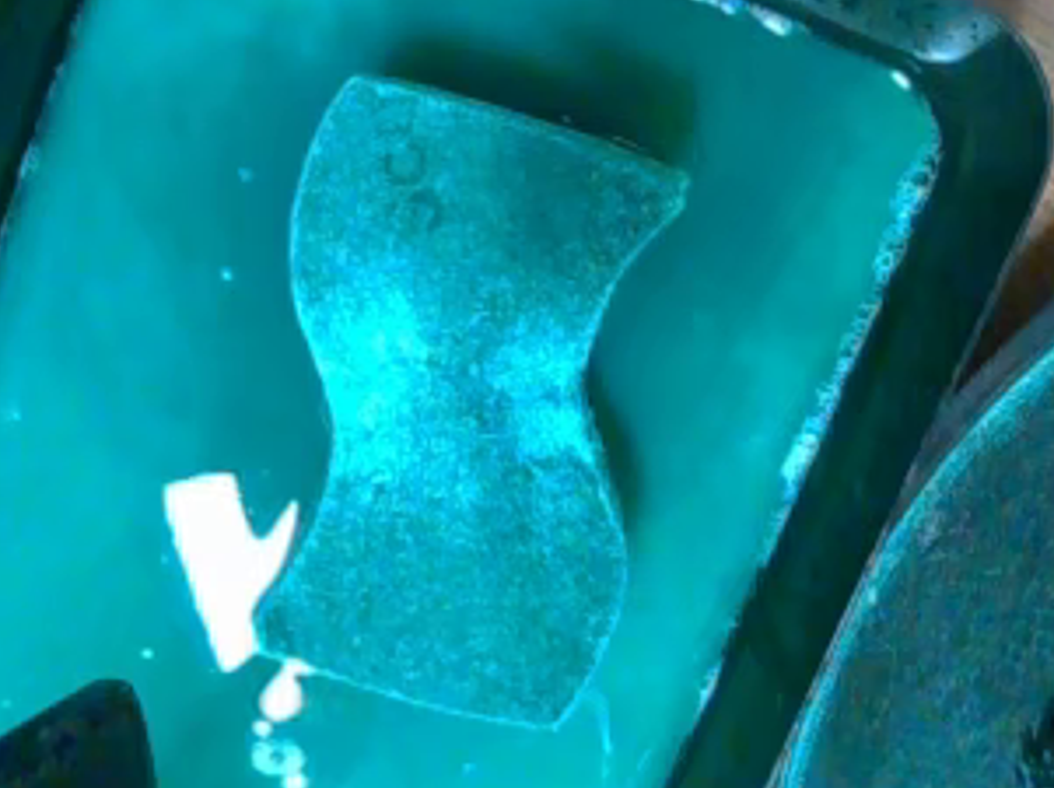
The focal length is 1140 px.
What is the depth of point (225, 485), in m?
0.241
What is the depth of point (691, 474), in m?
0.248
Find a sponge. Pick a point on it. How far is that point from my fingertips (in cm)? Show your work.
Where the fingertips would meet: at (578, 749), depth ≈ 9.5 cm
Sponge: at (460, 415), depth ≈ 21.9 cm
Ahead = object depth − fingertip depth = 21.9 − 9.5 = 12.4 cm
Right of the fingertips ≈ -2.4 cm
Down from the fingertips ≈ -2.1 cm
Distance = √(ahead² + right² + down²) = √(12.4² + (-2.4)² + (-2.1)²) = 12.8 cm
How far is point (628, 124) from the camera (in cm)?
23.6
